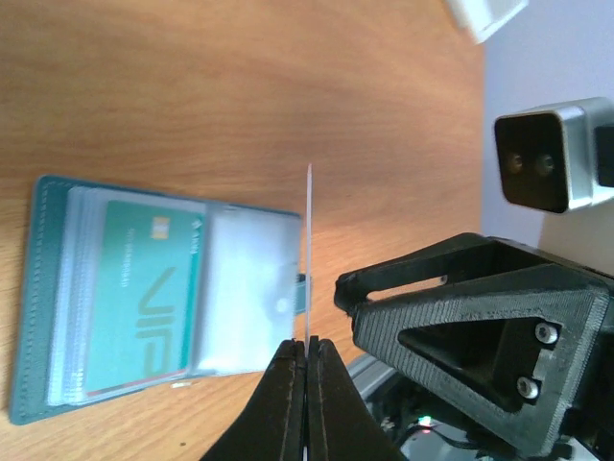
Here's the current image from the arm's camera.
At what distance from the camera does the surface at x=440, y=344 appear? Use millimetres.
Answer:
150 mm
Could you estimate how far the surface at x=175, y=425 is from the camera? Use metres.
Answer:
0.215 m
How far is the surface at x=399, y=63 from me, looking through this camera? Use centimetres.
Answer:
38.7 cm
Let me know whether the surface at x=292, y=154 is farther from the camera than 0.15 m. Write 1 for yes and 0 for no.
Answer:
1
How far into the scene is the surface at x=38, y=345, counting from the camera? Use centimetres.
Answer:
15.2 cm
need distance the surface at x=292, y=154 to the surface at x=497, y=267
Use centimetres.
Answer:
15.8 cm
